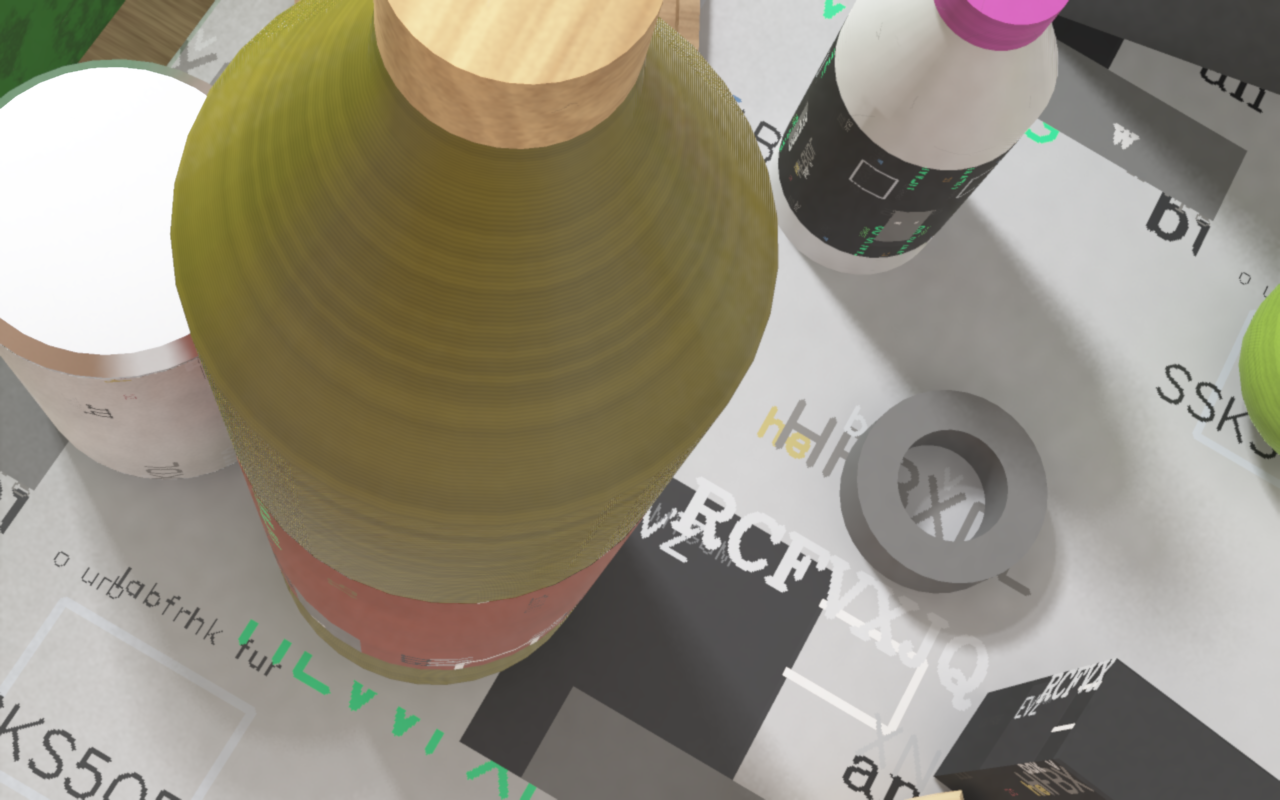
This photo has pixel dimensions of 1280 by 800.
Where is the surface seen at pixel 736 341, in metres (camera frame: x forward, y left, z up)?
(0.238, -0.014, 0.008)

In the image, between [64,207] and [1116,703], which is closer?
[64,207]

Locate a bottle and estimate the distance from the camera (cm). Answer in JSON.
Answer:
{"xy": [466, 303], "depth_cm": 20.2}

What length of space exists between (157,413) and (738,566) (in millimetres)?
170

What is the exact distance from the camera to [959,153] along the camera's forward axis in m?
0.417

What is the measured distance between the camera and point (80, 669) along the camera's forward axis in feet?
1.454

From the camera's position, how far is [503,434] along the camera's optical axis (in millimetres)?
220

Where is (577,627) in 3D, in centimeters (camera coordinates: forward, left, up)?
(46.5, 1.7, -6.3)

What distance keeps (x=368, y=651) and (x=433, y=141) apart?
24.5cm

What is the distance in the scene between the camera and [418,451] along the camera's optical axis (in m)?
0.222

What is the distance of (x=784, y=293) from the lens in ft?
1.638

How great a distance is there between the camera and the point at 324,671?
1.483 feet

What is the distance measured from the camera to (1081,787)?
387mm

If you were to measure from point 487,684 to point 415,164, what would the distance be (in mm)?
287

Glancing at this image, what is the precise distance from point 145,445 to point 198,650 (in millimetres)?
64

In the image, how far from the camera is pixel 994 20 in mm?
378

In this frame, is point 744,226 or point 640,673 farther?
point 640,673

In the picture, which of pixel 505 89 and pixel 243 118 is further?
pixel 243 118
